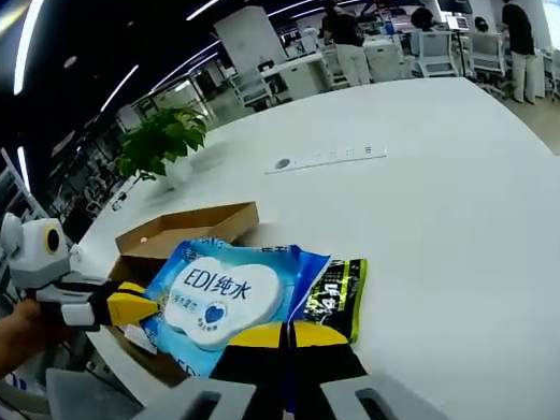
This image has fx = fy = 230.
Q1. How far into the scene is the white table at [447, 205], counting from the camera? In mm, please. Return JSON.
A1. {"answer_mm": 275}

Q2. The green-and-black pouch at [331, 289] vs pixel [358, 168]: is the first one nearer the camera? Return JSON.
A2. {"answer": true}

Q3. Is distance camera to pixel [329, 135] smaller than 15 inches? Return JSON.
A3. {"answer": false}

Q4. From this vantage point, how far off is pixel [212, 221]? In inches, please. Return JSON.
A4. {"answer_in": 17.7}

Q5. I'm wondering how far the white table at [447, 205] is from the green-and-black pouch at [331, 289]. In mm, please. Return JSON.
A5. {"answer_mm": 218}

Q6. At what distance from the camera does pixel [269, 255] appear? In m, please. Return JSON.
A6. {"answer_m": 0.157}

